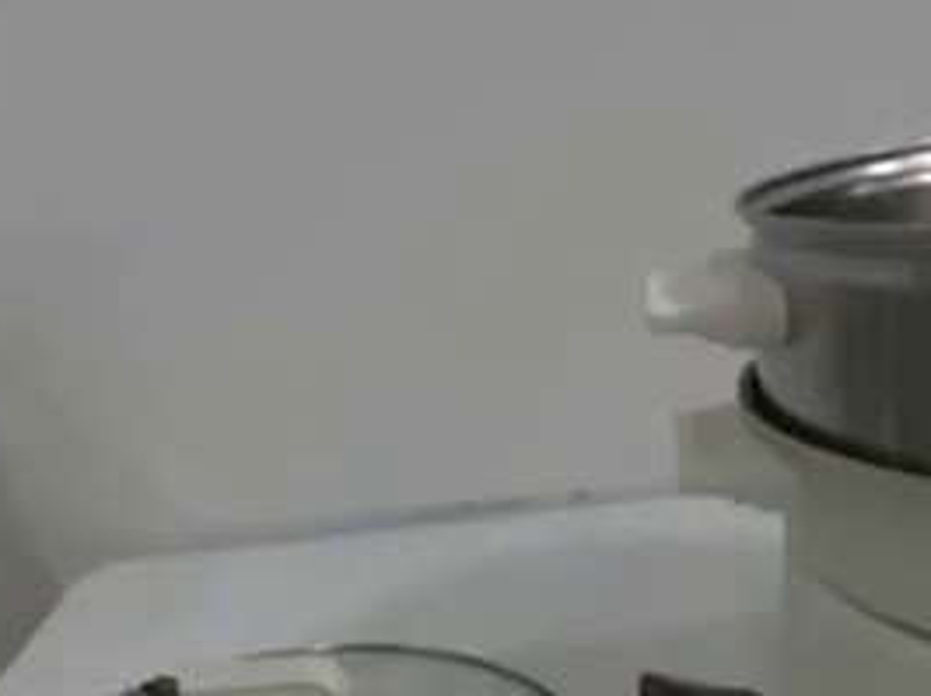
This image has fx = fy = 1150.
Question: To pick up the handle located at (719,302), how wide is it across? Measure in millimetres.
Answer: 46

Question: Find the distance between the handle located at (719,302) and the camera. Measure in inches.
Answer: 15.4

